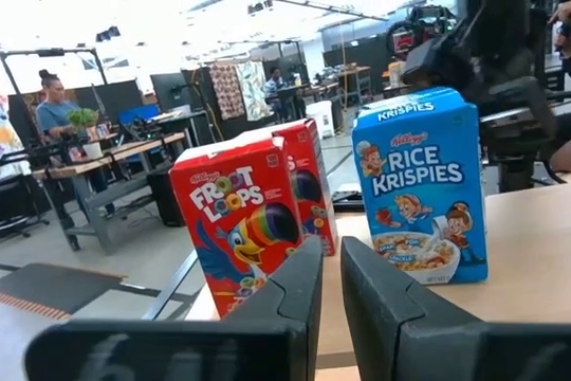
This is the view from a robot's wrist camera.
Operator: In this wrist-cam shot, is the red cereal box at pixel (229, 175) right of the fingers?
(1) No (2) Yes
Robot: (1)
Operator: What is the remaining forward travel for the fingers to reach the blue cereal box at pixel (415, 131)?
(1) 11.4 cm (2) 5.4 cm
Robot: (1)
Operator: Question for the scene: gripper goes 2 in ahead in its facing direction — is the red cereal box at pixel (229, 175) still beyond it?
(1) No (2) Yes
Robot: (2)
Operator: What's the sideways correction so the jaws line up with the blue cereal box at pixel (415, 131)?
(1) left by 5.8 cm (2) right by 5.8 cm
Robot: (2)
